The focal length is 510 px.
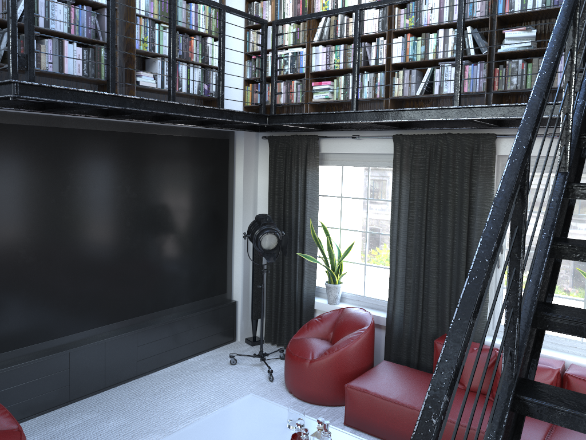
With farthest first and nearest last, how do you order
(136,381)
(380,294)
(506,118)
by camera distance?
1. (380,294)
2. (136,381)
3. (506,118)

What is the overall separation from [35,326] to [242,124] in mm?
2468

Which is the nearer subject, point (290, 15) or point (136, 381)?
point (136, 381)

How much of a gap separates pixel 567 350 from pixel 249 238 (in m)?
2.95

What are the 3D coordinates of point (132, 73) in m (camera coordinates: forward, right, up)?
(4.23, -1.34, 1.05)

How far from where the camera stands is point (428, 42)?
4.36 metres

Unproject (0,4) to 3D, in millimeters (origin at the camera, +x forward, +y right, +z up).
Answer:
(3395, -1956, 1303)

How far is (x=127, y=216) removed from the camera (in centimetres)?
472

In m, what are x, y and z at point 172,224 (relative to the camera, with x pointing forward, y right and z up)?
(5.15, -1.22, -0.25)

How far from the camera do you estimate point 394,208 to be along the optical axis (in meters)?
4.81

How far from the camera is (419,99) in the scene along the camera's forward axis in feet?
15.2

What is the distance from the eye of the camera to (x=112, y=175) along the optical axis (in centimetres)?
457

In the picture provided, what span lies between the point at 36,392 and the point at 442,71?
4.24m

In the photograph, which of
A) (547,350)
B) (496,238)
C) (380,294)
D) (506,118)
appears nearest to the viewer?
(496,238)

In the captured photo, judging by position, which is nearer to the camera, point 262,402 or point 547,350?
point 262,402

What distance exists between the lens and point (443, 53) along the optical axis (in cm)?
429

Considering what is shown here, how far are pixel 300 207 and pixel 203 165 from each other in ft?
3.72

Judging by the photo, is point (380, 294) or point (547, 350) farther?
point (380, 294)

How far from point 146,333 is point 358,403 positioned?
7.08 ft

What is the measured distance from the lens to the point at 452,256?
4.47 meters

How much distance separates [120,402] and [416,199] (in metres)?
3.16

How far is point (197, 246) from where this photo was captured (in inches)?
214

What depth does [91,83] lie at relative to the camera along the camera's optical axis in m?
4.19
